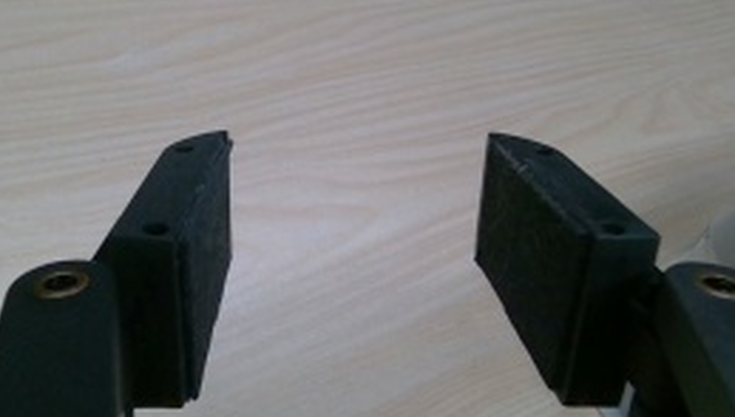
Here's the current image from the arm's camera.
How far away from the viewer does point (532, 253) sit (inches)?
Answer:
3.8 inches.
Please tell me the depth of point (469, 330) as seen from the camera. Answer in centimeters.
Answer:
25.1 centimeters.
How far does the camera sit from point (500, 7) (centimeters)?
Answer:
41.9 centimeters.
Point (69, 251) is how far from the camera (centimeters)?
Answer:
21.4 centimeters.
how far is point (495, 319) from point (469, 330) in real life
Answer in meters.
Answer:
0.014 meters.
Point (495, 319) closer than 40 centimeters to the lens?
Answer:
Yes.
